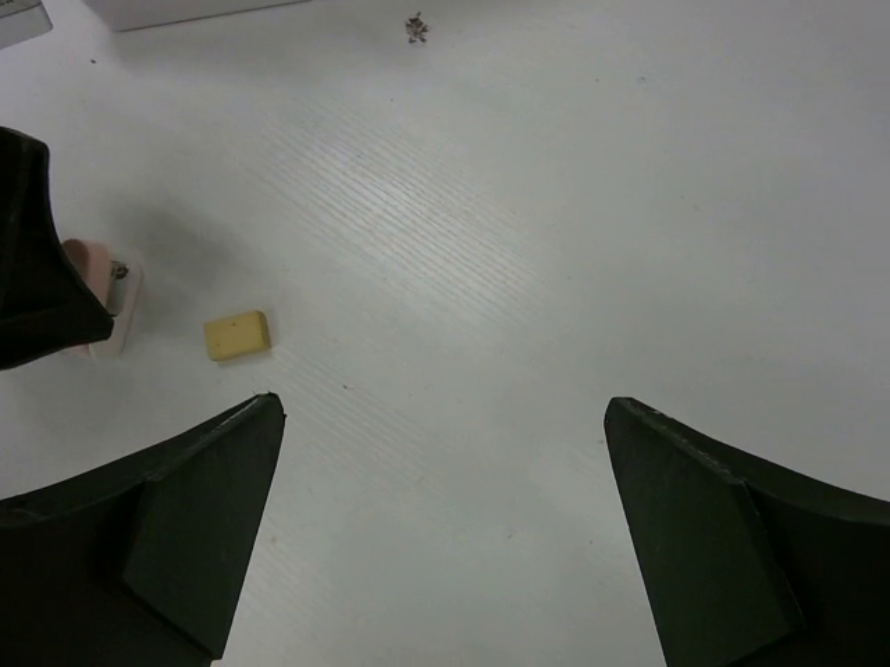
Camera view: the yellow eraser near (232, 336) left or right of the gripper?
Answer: Left
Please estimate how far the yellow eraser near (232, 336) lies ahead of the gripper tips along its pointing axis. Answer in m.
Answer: 0.113m
